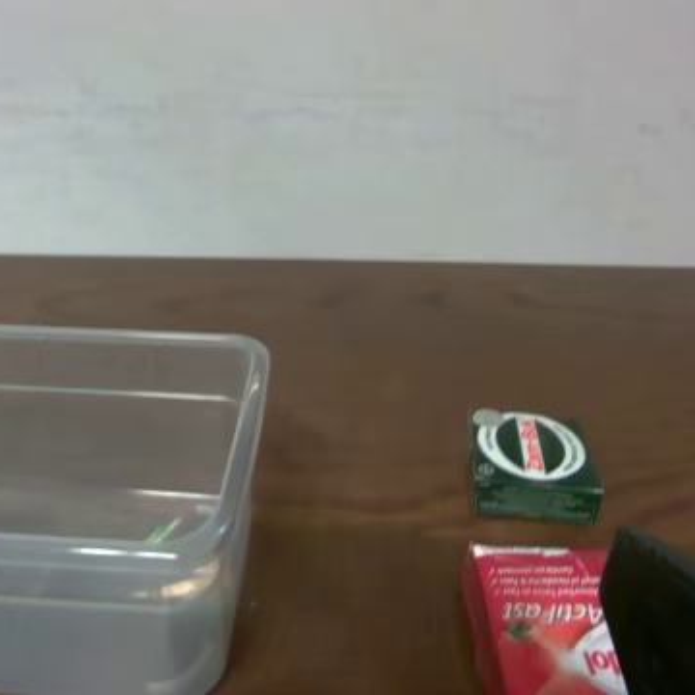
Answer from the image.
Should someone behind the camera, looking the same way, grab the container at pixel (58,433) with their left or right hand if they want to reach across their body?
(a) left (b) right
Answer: (b)
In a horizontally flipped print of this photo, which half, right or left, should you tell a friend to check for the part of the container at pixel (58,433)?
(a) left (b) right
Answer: (b)
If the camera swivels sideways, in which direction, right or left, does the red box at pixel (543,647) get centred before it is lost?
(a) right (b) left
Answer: (a)
